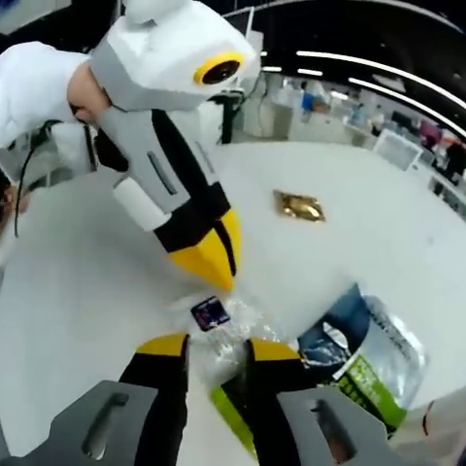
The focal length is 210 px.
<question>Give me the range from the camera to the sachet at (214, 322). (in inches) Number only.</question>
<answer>5.1</answer>
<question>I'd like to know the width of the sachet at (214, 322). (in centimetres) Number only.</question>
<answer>2.2</answer>
